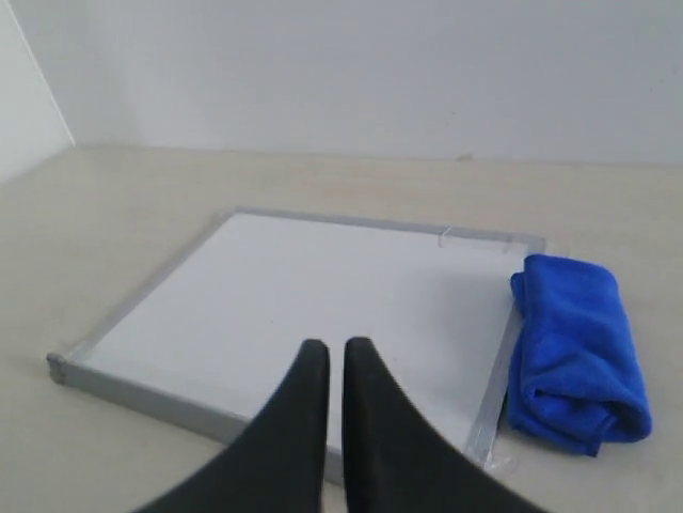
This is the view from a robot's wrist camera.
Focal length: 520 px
whether the spot at (251, 408) is farther from the viewer than the spot at (446, 81)
Answer yes or no.
no

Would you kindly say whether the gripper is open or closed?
Nearly closed, with a narrow gap

whats closer to the camera the spot at (137, 453) or the whiteboard at (321, 300)
spot at (137, 453)

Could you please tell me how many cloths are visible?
One cloth

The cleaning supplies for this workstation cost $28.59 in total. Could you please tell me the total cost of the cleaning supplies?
$28.59

When you look at this picture and think about how far things are from the camera, which would you say is nearer, the spot at (255, 483) or the spot at (235, 350)?
spot at (255, 483)

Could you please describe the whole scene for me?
A white board with a grey frame lies flat on a light beige surface, with a folded blue cloth at its right edge. A plain pale wall is in the background, and two dark gripper fingers reach in from the bottom of the view.

